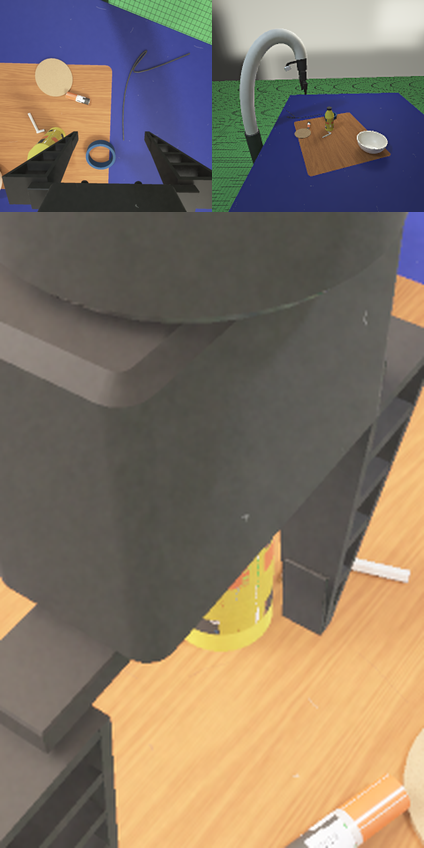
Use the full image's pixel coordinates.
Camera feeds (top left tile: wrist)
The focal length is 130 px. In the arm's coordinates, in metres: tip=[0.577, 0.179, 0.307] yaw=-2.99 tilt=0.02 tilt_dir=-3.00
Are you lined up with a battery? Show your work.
Battery: at (77, 98)
Where the gripper would land: (109, 98)
Error right in the picture ≈ -0.087 m
Error up in the picture ≈ 0.006 m
Picture right, in the arm's axes = (cos(yaw), sin(yaw)) = (cos(-2.99), sin(-2.99)) = (-0.989, -0.151)
Picture up, in the arm's axes = (-sin(yaw), cos(yaw)) = (0.151, -0.989)
Move = error right × picture right + error up × picture up = -0.087 × (-0.989, -0.151) + 0.006 × (0.151, -0.989) = (0.087, 0.007) m
Goal = tip + move = (0.577, 0.179) + (0.087, 0.007) = (0.664, 0.186) m
Length of the move = √(0.087² + 0.007²) = 0.087 m
Lined up (within 0.02 m)? 0.087 ≥ 0.02, so no
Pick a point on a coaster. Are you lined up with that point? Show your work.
Coaster: at (53, 77)
Where the gripper would land: (109, 98)
Error right in the picture ≈ -0.150 m
Error up in the picture ≈ 0.061 m
Picture right, in the arm's axes = (cos(yaw), sin(yaw)) = (cos(-2.99), sin(-2.99)) = (-0.989, -0.151)
Picture up, in the arm's axes = (-sin(yaw), cos(yaw)) = (0.151, -0.989)
Move = error right × picture right + error up × picture up = -0.150 × (-0.989, -0.151) + 0.061 × (0.151, -0.989) = (0.158, -0.038) m
Goal = tip + move = (0.577, 0.179) + (0.158, -0.038) = (0.735, 0.141) m
Length of the move = √(0.158² + (-0.038)²) = 0.163 m
Lined up (within 0.02 m)? 0.163 ≥ 0.02, so no
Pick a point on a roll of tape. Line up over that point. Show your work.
Roll of tape: at (98, 164)
Where the gripper would land: (109, 98)
Error right in the picture ≈ -0.038 m
Error up in the picture ≈ -0.215 m
Picture right, in the arm's axes = (cos(yaw), sin(yaw)) = (cos(-2.99), sin(-2.99)) = (-0.989, -0.151)
Picture up, in the arm's axes = (-sin(yaw), cos(yaw)) = (0.151, -0.989)
Move = error right × picture right + error up × picture up = -0.038 × (-0.989, -0.151) + (-0.215) × (0.151, -0.989) = (0.005, 0.218) m
Goal = tip + move = (0.577, 0.179) + (0.005, 0.218) = (0.582, 0.397) m
Length of the move = √(0.005² + 0.218²) = 0.218 m
Lined up before the move (within 0.02 m)? 0.218 ≥ 0.02, so no
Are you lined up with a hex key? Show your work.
Hex key: at (34, 124)
Where the gripper would land: (109, 98)
Error right in the picture ≈ -0.225 m
Error up in the picture ≈ -0.076 m
Picture right, in the arm's axes = (cos(yaw), sin(yaw)) = (cos(-2.99), sin(-2.99)) = (-0.989, -0.151)
Picture up, in the arm's axes = (-sin(yaw), cos(yaw)) = (0.151, -0.989)
Move = error right × picture right + error up × picture up = -0.225 × (-0.989, -0.151) + (-0.076) × (0.151, -0.989) = (0.211, 0.109) m
Goal = tip + move = (0.577, 0.179) + (0.211, 0.109) = (0.788, 0.288) m
Length of the move = √(0.211² + 0.109²) = 0.237 m
Lined up (within 0.02 m)? 0.237 ≥ 0.02, so no
